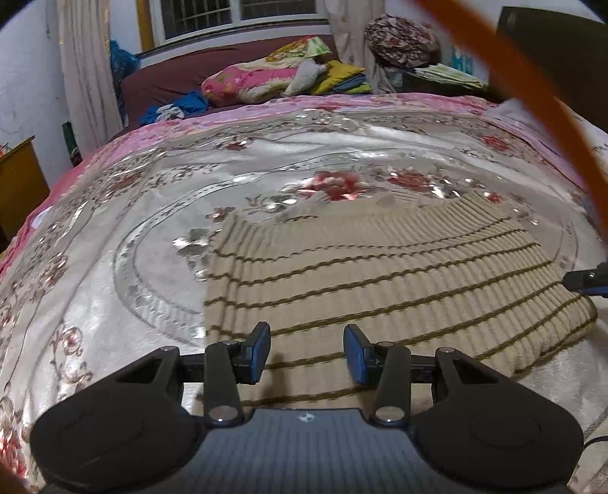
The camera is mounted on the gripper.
The actual distance between point (x=124, y=63) and point (x=540, y=321) is close to 248.0 cm.
Comparing point (x=300, y=341) and point (x=124, y=63), the smaller distance from the camera belongs to point (x=300, y=341).
From the viewpoint of this photo, point (x=217, y=195) is 40.7 cm away.
The distance between the camera and point (x=217, y=53) comes out to 146.3 cm.
Seen from the camera, point (x=540, y=321) lies at a depth of 17.3 cm.
Looking through the camera, point (x=98, y=118) is about 140.6 cm away.
From where the picture was taken, point (x=325, y=372) is about 17.2 cm away.
